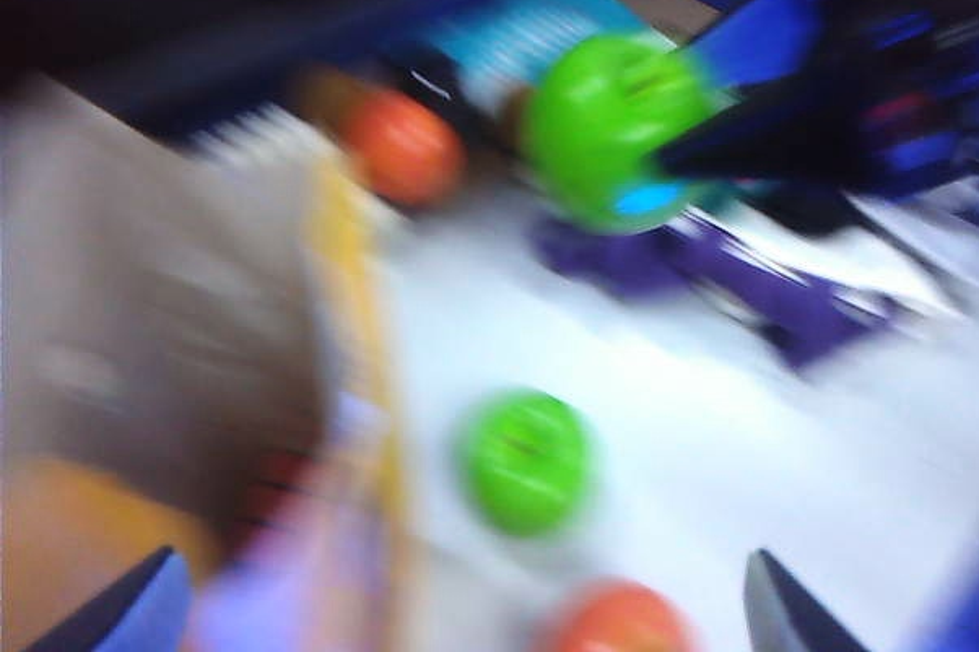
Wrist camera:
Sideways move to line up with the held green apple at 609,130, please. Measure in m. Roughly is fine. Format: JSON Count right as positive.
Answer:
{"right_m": 0.04}
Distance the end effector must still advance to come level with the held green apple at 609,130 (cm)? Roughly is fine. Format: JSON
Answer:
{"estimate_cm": 20}
